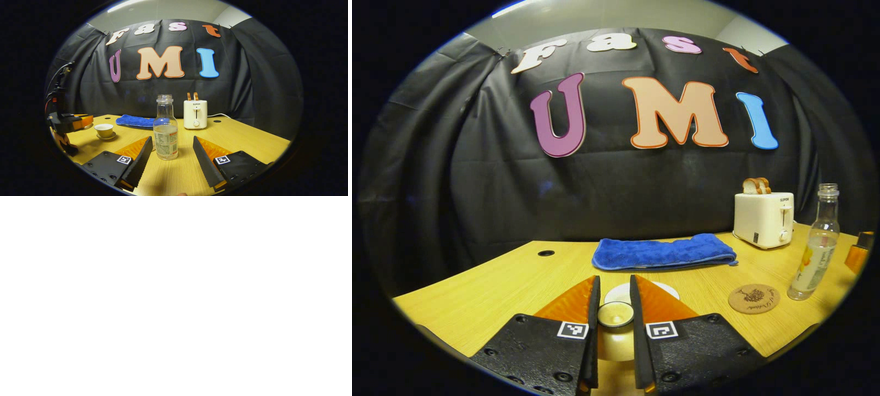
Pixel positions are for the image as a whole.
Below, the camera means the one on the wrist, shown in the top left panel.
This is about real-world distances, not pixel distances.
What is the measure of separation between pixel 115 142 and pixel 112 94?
593 millimetres

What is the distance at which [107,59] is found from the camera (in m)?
0.639

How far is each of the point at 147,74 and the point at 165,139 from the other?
2.143 feet

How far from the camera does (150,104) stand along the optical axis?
2.386ft

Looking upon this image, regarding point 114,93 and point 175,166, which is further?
point 114,93

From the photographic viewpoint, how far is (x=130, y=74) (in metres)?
0.686

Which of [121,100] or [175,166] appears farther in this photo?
[121,100]

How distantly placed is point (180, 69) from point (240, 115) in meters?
0.785

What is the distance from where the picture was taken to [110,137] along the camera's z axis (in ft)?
0.895

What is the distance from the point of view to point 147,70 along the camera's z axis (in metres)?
0.691

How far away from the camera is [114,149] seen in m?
0.215

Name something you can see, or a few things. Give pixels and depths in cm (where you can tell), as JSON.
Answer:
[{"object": "water bottle", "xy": [165, 128]}, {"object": "teacup", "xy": [103, 130], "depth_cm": 25.0}]

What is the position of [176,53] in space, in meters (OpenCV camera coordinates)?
(0.018, -0.480, 0.672)

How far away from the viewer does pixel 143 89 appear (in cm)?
71.4

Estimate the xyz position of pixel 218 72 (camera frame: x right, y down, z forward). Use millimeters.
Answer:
(406, -296, 676)

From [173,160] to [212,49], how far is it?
3.269 feet

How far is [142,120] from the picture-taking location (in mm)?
565
